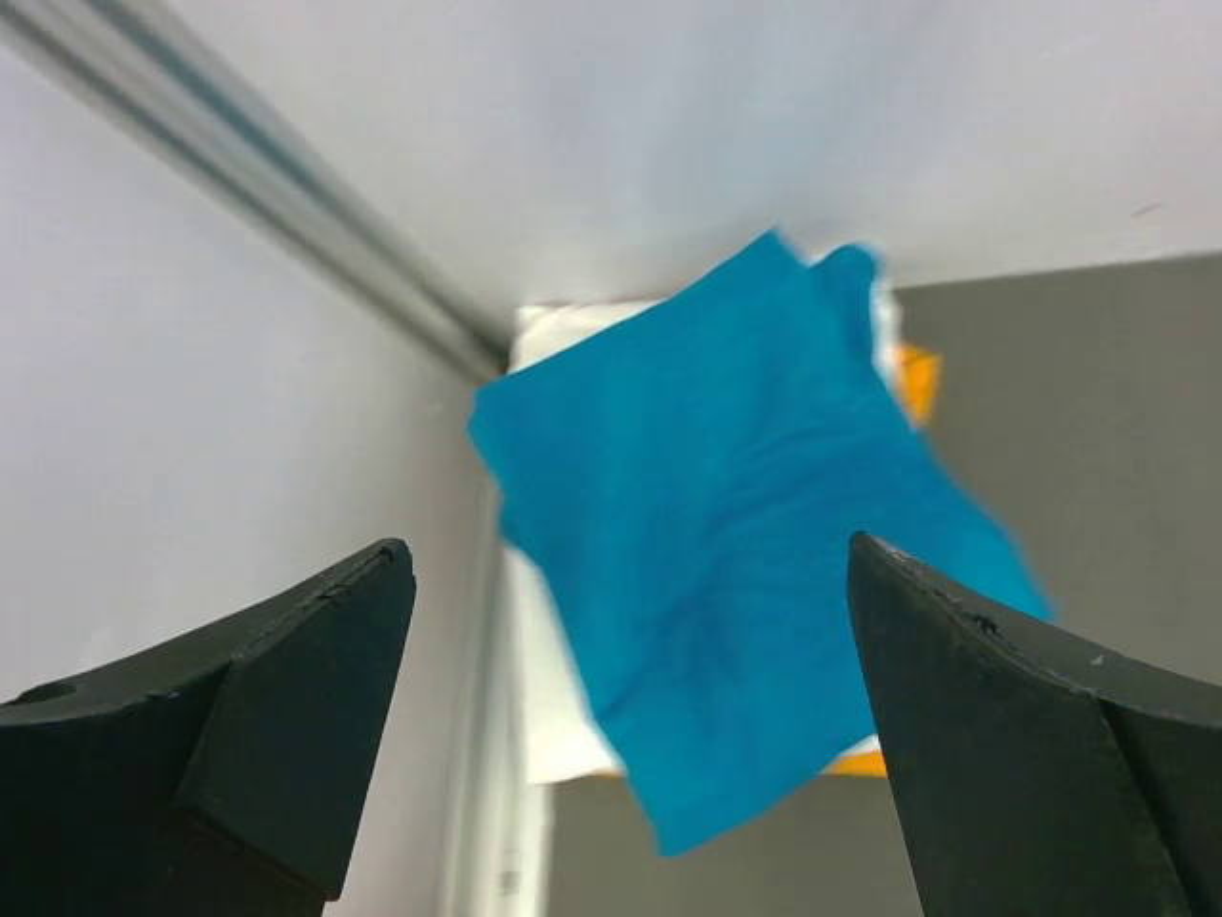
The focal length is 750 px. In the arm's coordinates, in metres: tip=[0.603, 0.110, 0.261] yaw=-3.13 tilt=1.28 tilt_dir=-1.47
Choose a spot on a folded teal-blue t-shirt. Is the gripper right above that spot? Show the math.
Folded teal-blue t-shirt: pixel (745, 554)
Spot straight below the gripper: (743, 651)
Error right in the picture ≈ 0.003 m
Error up in the picture ≈ 0.035 m
Picture right, in the arm's axes = (cos(yaw), sin(yaw)) = (cos(-3.13), sin(-3.13)) = (-1.000, -0.012)
Picture up, in the arm's axes = (-sin(yaw), cos(yaw)) = (0.012, -1.000)
Move = error right × picture right + error up × picture up = 0.003 × (-1.000, -0.012) + 0.035 × (0.012, -1.000) = (-0.003, -0.035) m
Goal = tip + move = (0.603, 0.110) + (-0.003, -0.035) = (0.600, 0.075) m
Length of the move = √((-0.003)² + (-0.035)²) = 0.035 m
Lined up (within 0.02 m)? 0.035 ≥ 0.02, so no
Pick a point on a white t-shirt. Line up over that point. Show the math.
White t-shirt: pixel (558, 711)
Spot straight below the gripper: (743, 651)
Error right in the picture ≈ -0.086 m
Error up in the picture ≈ -0.017 m
Picture right, in the arm's axes = (cos(yaw), sin(yaw)) = (cos(-3.13), sin(-3.13)) = (-1.000, -0.012)
Picture up, in the arm's axes = (-sin(yaw), cos(yaw)) = (0.012, -1.000)
Move = error right × picture right + error up × picture up = -0.086 × (-1.000, -0.012) + (-0.017) × (0.012, -1.000) = (0.086, 0.018) m
Goal = tip + move = (0.603, 0.110) + (0.086, 0.018) = (0.689, 0.128) m
Length of the move = √(0.086² + 0.018²) = 0.088 m
Lined up before the move (within 0.02 m)? 0.088 ≥ 0.02, so no
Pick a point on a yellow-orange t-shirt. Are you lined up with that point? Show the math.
Yellow-orange t-shirt: pixel (921, 377)
Spot straight below the gripper: (743, 651)
Error right in the picture ≈ 0.083 m
Error up in the picture ≈ 0.133 m
Picture right, in the arm's axes = (cos(yaw), sin(yaw)) = (cos(-3.13), sin(-3.13)) = (-1.000, -0.012)
Picture up, in the arm's axes = (-sin(yaw), cos(yaw)) = (0.012, -1.000)
Move = error right × picture right + error up × picture up = 0.083 × (-1.000, -0.012) + 0.133 × (0.012, -1.000) = (-0.081, -0.134) m
Goal = tip + move = (0.603, 0.110) + (-0.081, -0.134) = (0.522, -0.024) m
Length of the move = √((-0.081)² + (-0.134)²) = 0.157 m
Lined up (within 0.02 m)? 0.157 ≥ 0.02, so no
